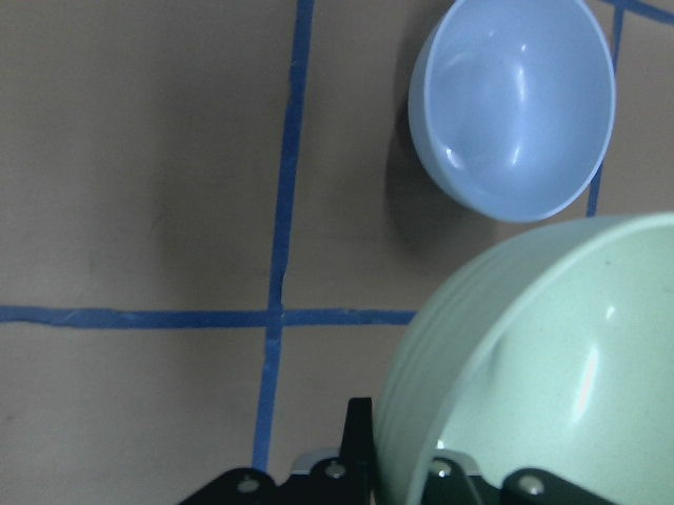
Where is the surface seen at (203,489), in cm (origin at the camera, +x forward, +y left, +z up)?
(10.7, 3.0, -5.2)

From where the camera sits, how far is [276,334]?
0.29 metres

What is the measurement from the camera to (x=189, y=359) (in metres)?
0.28

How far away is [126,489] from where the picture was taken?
0.893 ft

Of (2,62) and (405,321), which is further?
(405,321)

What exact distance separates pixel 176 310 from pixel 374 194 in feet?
0.45

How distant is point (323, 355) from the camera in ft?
1.01

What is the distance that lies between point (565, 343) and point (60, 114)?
248mm

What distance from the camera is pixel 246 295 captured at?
11.20 inches

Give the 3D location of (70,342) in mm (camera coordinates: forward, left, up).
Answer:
(252, 140, -46)

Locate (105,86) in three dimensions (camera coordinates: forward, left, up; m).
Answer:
(0.245, 0.118, 0.084)

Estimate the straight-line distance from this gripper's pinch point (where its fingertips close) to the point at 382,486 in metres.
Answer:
0.04

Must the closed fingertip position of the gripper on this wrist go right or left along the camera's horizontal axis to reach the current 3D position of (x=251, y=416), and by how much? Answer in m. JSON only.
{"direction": "left", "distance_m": 0.066}

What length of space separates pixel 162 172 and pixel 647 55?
371 millimetres

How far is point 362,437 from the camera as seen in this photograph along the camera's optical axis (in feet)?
0.43

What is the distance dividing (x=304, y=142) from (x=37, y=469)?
0.23m

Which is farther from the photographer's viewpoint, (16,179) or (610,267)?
(16,179)

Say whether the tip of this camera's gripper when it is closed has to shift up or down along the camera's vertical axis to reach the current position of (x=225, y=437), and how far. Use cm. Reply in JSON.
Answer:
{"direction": "down", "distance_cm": 5.1}

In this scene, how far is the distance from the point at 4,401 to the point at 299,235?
0.17m

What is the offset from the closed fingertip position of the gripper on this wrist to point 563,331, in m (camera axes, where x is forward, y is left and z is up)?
(0.012, -0.067, 0.030)

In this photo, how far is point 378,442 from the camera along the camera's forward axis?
5.07 inches

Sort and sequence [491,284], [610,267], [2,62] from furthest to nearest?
[2,62]
[610,267]
[491,284]

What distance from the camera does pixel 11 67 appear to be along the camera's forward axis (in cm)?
22.9

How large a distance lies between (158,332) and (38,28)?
16.1 cm

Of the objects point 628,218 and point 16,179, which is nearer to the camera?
point 628,218

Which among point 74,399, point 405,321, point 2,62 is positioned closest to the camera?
point 2,62

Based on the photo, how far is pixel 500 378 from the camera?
17.1 cm
